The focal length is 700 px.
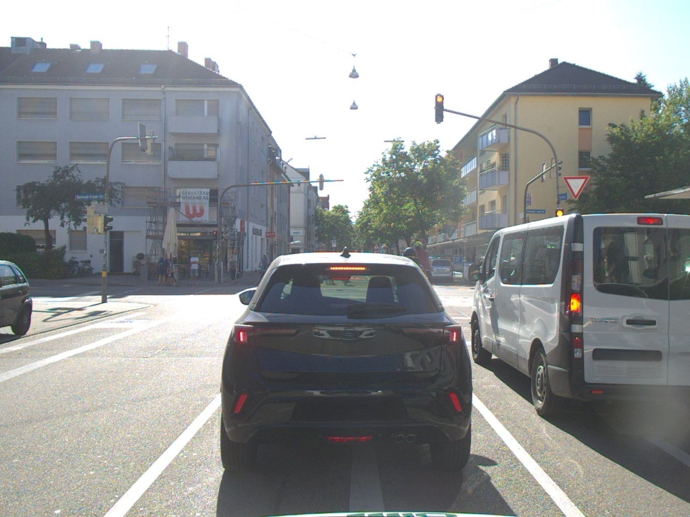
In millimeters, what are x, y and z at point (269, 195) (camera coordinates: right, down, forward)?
(-7131, -5680, 66247)

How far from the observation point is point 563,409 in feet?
22.0

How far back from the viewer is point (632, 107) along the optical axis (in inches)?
1838

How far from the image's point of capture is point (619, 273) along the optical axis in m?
6.30

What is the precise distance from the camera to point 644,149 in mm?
38968

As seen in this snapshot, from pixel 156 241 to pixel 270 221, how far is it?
20.7 m

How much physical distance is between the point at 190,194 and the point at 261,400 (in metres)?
41.3

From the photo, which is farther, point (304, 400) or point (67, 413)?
point (67, 413)

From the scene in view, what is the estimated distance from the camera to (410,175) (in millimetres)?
54256

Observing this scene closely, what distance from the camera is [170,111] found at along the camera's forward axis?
4702 cm

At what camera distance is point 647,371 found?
6.13 meters

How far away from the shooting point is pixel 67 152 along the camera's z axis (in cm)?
4710

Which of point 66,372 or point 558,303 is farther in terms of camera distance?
point 66,372

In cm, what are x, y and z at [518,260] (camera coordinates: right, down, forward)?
(205, 3, 818)

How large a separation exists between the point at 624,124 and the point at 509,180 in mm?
8450

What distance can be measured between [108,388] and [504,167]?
44.8 m

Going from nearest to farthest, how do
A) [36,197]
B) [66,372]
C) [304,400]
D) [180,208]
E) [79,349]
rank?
[304,400], [66,372], [79,349], [36,197], [180,208]

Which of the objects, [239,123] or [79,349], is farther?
[239,123]

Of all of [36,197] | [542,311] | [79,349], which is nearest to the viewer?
[542,311]

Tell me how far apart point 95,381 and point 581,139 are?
43.6 metres

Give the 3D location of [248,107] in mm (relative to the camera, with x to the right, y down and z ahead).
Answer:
(-7059, -10613, 51260)

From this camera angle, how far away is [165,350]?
38.3 ft

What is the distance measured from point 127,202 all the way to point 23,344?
35921 mm
